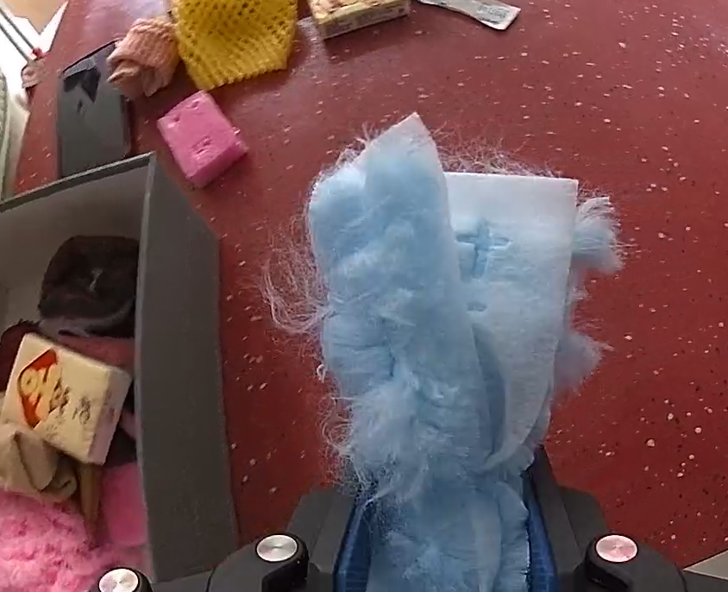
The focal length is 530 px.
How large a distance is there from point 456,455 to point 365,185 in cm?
5.0

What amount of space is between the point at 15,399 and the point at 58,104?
303mm

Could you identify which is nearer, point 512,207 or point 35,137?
point 512,207

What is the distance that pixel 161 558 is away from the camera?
0.642 ft

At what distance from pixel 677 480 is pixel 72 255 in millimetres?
375

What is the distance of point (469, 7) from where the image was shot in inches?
15.38

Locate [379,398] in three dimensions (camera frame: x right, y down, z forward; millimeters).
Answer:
(3, 17, 89)

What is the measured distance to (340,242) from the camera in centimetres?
9.7

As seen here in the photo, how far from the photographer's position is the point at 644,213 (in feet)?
1.018

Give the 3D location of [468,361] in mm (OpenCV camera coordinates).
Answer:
(18, 11, 88)

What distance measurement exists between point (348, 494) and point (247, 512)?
0.224 meters

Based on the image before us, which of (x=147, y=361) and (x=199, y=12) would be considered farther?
(x=199, y=12)

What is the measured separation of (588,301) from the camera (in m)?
0.298

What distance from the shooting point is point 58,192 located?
271 millimetres

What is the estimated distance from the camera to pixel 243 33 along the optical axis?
40.3cm

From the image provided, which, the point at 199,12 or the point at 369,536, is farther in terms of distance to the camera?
the point at 199,12

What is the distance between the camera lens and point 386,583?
0.288 feet
